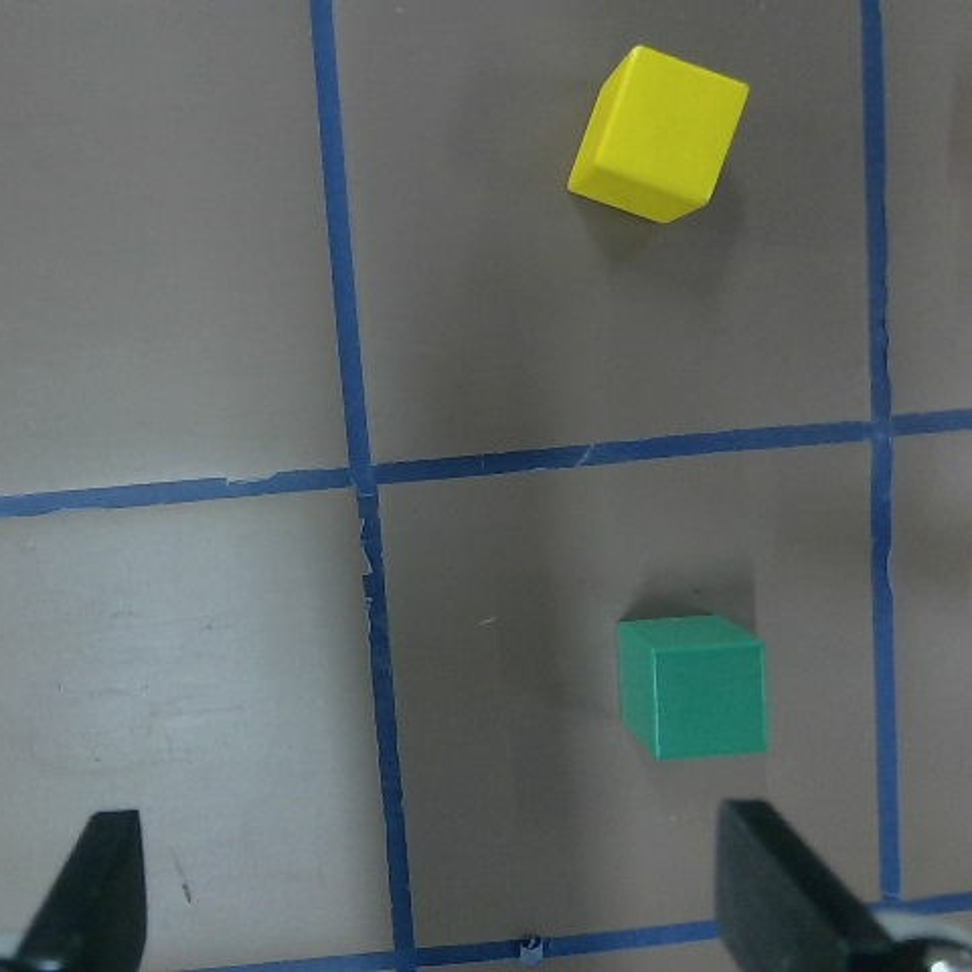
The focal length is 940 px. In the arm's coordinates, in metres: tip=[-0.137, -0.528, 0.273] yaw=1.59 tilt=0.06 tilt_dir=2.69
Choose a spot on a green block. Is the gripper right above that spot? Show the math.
Green block: at (693, 687)
Going straight down, the gripper lands at: (366, 576)
Error right in the picture ≈ 0.135 m
Error up in the picture ≈ -0.043 m
Picture right, in the arm's axes = (cos(yaw), sin(yaw)) = (cos(1.59), sin(1.59)) = (-0.019, 1.000)
Picture up, in the arm's axes = (-sin(yaw), cos(yaw)) = (-1.000, -0.019)
Move = error right × picture right + error up × picture up = 0.135 × (-0.019, 1.000) + (-0.043) × (-1.000, -0.019) = (0.040, 0.136) m
Goal = tip + move = (-0.137, -0.528) + (0.040, 0.136) = (-0.097, -0.392) m
Length of the move = √(0.040² + 0.136²) = 0.142 m
Lined up (within 0.02 m)? 0.142 ≥ 0.02, so no
